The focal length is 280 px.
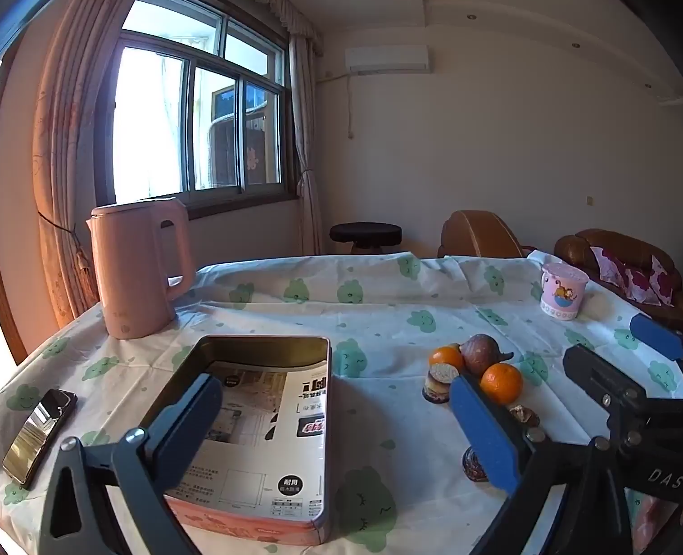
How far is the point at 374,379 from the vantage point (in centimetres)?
28.4

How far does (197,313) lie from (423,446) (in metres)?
0.409

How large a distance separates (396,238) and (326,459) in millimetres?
2133

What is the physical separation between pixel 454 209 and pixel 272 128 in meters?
1.795

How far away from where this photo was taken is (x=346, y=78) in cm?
222.7

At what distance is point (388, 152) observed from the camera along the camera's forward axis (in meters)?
2.378

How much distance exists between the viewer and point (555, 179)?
6.399ft

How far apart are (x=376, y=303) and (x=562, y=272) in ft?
1.207

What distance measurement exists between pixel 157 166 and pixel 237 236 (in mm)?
710

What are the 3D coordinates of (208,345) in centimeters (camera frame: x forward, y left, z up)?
(28.8, 15.5, -7.8)

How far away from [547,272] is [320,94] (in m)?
2.742

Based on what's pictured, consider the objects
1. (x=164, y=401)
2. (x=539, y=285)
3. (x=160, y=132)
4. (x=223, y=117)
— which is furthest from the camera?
(x=223, y=117)

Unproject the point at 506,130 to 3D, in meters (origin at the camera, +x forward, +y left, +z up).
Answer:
(1.973, -1.543, 1.405)

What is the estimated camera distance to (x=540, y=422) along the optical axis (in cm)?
19.2

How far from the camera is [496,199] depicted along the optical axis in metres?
2.215

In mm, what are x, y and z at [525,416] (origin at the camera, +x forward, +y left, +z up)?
(184, -168, -121)

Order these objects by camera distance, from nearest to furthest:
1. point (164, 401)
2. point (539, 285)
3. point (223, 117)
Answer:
point (164, 401) → point (539, 285) → point (223, 117)

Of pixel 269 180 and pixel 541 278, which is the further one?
pixel 269 180

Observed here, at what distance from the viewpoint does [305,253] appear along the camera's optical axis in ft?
8.296

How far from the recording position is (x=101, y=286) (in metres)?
0.319

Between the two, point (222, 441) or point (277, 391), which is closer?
point (222, 441)

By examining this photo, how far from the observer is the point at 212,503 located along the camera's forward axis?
0.133 metres

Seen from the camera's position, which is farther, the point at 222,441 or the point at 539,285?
the point at 539,285
